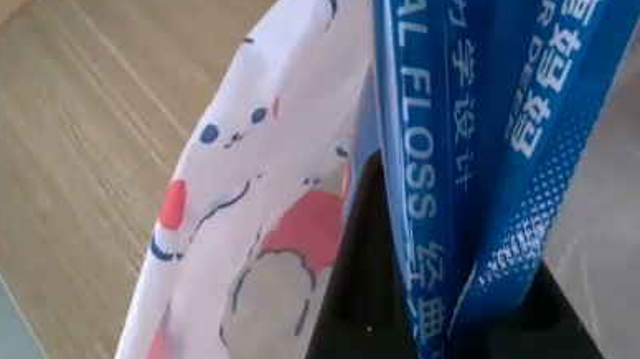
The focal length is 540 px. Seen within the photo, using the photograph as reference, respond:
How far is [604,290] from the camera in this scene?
189 millimetres

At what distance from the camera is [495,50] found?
72 mm

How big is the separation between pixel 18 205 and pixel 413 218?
30.0 cm

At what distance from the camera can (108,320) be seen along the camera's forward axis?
271 mm

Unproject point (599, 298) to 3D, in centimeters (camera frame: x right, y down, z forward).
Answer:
(10.5, 4.5, 19.0)

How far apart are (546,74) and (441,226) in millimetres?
24

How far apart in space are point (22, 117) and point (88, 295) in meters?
0.123

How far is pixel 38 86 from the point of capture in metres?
0.335

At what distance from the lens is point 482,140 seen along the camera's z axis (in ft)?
0.245

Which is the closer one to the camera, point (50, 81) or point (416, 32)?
point (416, 32)

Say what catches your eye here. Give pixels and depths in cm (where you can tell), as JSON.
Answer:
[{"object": "blue dental floss packet", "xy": [510, 50], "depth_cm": 7.0}, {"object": "open shopping bag", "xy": [244, 214]}]

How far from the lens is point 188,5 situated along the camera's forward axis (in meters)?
0.315

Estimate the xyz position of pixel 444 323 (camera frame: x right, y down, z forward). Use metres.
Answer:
(0.018, 0.021, 0.077)

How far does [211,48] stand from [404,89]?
251 mm

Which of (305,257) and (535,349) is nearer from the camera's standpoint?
(535,349)

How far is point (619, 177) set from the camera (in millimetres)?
201

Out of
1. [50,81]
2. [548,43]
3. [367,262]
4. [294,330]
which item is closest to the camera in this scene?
[548,43]

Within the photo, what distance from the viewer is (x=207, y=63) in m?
0.298
